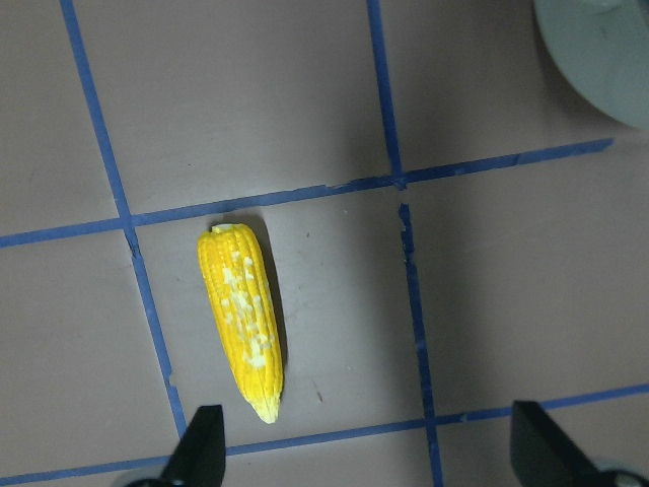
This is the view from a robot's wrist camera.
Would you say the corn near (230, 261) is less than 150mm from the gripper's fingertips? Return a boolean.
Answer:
false
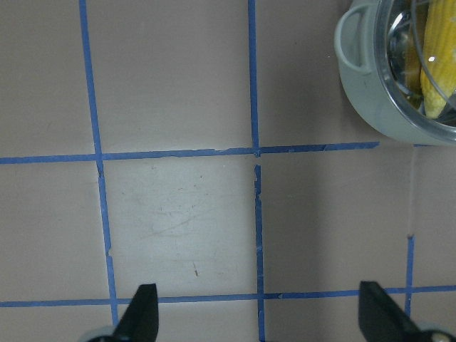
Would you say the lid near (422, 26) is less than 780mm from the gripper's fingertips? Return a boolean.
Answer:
true
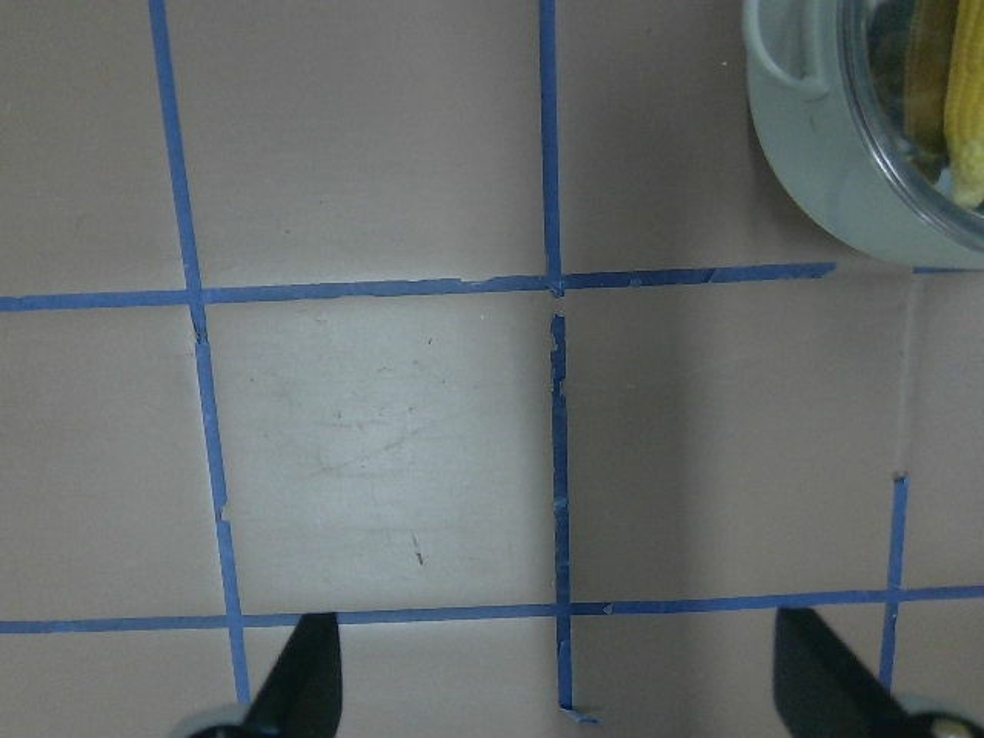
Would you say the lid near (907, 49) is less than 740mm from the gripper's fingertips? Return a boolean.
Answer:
true
